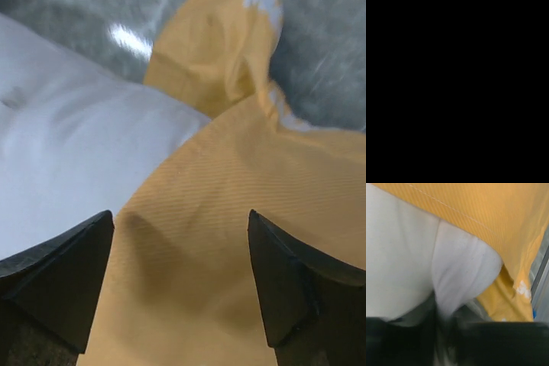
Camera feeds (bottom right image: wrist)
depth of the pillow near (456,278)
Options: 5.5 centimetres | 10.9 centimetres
10.9 centimetres
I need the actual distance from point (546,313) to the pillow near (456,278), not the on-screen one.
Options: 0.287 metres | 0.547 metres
0.287 metres
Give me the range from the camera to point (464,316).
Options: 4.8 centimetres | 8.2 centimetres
8.2 centimetres
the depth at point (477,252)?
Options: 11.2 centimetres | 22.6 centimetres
11.2 centimetres
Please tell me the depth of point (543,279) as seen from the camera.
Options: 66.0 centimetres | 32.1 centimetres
32.1 centimetres
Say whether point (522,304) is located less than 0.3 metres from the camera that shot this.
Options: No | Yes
Yes
